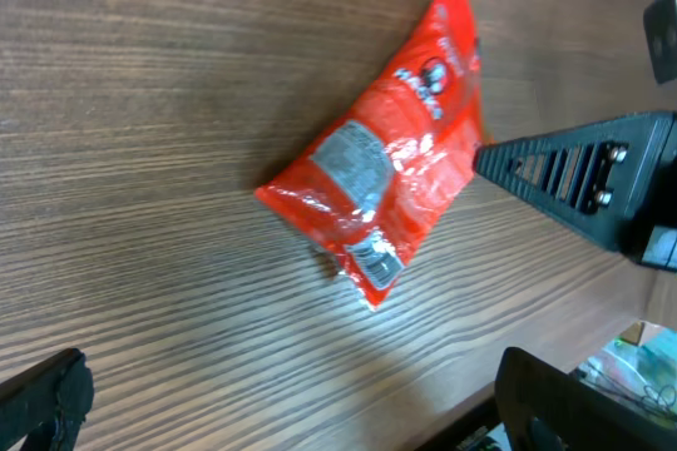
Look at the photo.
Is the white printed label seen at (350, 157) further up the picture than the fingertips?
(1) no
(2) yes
2
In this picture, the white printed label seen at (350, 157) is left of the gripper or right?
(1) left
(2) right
2
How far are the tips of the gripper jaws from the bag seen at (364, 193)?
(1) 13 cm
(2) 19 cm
1
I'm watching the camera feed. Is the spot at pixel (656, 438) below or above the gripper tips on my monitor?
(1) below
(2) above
1
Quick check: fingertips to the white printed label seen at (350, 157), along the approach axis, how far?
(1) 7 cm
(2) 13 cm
2
